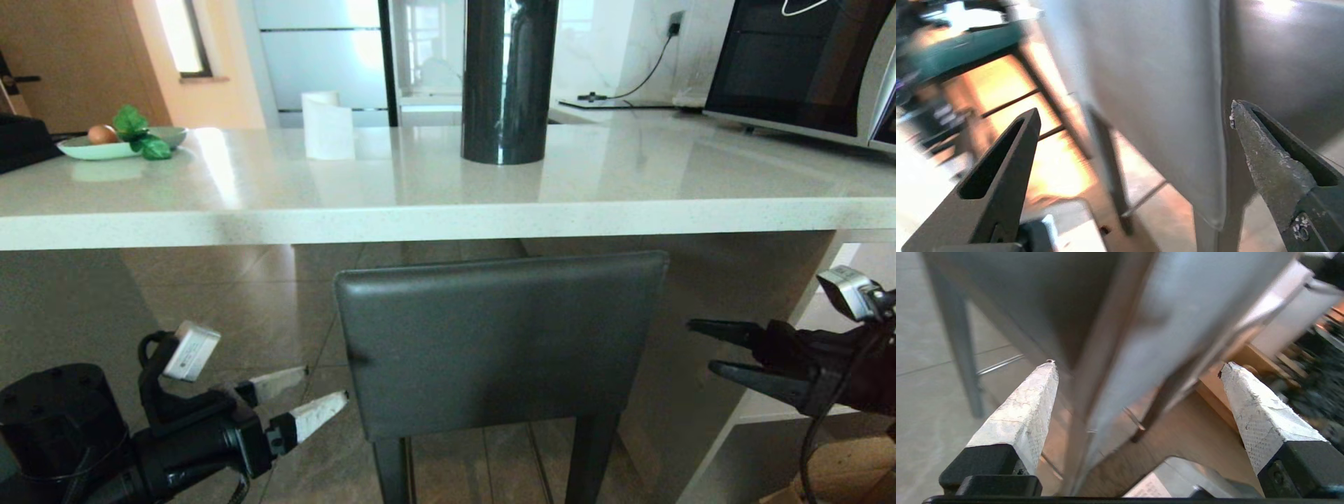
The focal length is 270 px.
Input: Looking at this photo, what's the depth of the surface at (1154,224)? Round it.
Output: 81 cm
Input: Between the surface at (1271,239) and the surface at (1158,184), which is at greater depth?
Output: the surface at (1158,184)
Input: How far is it from the surface at (1145,177) over to the surface at (1158,184)? Round it.
Output: 6 cm
Input: What's the camera depth reading for the surface at (1089,230)? Round it.
Output: 58 cm
Input: Estimate the distance from the camera to the surface at (1145,177). Round it.
Output: 95 cm
Input: Quick one: depth of the surface at (1271,227)? Round it.
Output: 73 cm
Input: Estimate the distance from the camera to the surface at (1015,52). Round it.
Output: 81 cm
